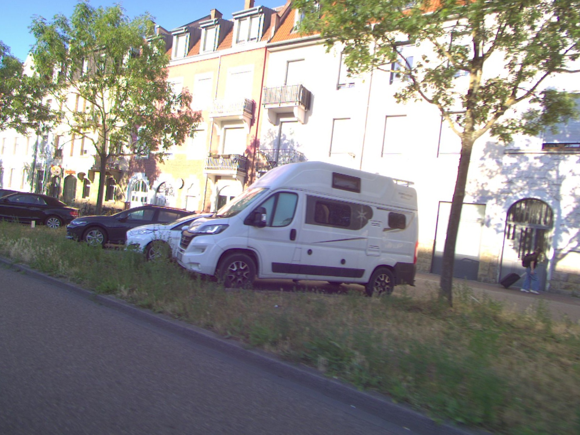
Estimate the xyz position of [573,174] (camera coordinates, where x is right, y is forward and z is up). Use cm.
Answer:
(1023, 1330, 147)

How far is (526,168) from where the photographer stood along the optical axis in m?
14.0

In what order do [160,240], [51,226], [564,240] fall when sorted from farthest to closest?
[51,226], [564,240], [160,240]

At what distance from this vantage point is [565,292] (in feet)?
43.0

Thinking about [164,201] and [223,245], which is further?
[164,201]

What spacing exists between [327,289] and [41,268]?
19.8 ft

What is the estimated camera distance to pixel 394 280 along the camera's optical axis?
8.38 metres

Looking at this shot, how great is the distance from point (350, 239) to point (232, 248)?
2.61 m

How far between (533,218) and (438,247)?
3.52 metres

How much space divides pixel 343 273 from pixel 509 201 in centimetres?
1007

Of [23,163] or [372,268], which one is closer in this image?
[372,268]

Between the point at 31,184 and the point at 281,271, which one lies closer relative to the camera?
the point at 281,271

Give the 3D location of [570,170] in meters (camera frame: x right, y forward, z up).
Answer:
(10.16, 13.35, 1.64)

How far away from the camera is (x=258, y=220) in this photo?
21.6 feet

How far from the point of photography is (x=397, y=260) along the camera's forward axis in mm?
8279

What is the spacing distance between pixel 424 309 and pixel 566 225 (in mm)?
10119

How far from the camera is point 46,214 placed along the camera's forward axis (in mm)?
14355

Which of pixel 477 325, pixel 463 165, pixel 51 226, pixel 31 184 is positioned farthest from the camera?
pixel 31 184

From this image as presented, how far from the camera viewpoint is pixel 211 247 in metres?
6.45

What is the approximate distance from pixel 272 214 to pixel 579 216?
40.6ft

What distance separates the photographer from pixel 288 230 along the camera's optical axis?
7.07m

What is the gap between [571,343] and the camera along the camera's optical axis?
5510 millimetres

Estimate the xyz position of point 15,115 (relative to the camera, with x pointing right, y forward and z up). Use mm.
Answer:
(-15114, 19365, 5407)
